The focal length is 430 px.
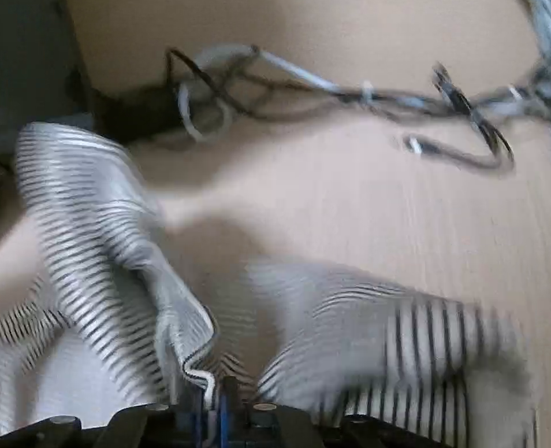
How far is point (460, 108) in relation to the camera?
39.1 centimetres

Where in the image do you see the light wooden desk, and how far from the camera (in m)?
(405, 235), 0.281 m

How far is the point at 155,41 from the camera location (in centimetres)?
43.6

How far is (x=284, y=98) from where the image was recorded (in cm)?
44.3

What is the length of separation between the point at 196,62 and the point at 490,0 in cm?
30.5

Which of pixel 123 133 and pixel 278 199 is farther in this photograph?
pixel 123 133

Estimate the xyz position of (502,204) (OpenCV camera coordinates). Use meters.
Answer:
(0.172, -0.019, 0.295)

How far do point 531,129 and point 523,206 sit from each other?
0.138 m

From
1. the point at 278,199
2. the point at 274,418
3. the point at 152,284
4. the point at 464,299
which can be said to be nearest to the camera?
the point at 274,418

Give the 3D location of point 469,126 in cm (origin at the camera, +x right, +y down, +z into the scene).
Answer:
(19.2, -9.8, 38.8)

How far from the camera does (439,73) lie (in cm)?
41.0

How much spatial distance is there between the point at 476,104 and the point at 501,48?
7.7 cm

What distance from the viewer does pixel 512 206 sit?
0.956 ft

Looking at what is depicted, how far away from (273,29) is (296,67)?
0.051 metres

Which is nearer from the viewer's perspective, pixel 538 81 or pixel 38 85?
pixel 38 85

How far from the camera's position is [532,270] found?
0.790ft

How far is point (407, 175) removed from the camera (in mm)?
335

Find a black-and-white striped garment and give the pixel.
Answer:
(110, 247)

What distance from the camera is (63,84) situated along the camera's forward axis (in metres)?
0.247
